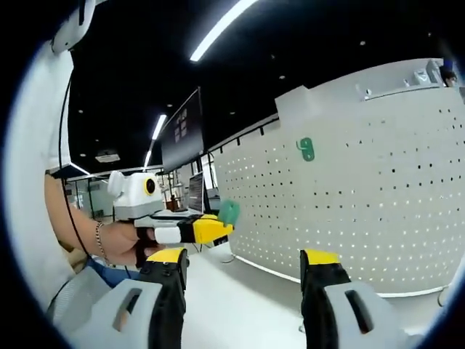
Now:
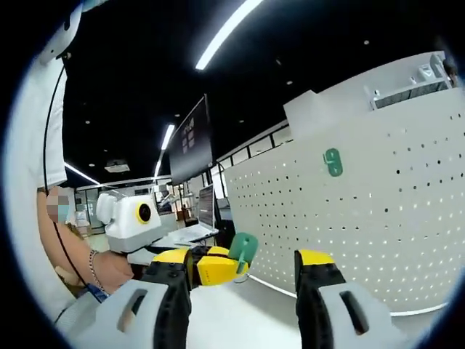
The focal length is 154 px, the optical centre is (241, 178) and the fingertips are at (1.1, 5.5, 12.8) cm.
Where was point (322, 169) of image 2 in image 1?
[298, 155]
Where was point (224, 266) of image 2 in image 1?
[215, 226]
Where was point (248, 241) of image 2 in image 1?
[232, 207]
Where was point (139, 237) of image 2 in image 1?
[144, 206]
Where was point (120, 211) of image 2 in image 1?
[131, 183]
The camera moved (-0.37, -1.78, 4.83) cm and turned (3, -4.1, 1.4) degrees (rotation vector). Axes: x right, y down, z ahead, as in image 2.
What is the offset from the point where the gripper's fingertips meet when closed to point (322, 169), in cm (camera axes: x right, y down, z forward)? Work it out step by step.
Same point in image 1: (298, 155)
Lens distortion: too large to triangulate
Estimated depth ≈ 23.0 cm
Right of the camera ≈ 13.6 cm
Down from the camera ≈ -1.5 cm
Offset = (right, down, depth) - fingertips = (13.6, -1.5, 23.0) - (1.1, 5.5, 12.8) = (12.5, -7.0, 10.2) cm
Between the fingers? no
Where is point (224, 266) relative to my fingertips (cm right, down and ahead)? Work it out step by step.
Same point in image 1: (215, 226)
Lens distortion: too large to triangulate
Estimated depth ≈ 13.7 cm
Right of the camera ≈ -1.7 cm
Down from the camera ≈ 8.9 cm
Offset = (right, down, depth) - fingertips = (-1.7, 8.9, 13.7) - (1.1, 5.5, 12.8) = (-2.8, 3.4, 0.9) cm
Between the fingers? no
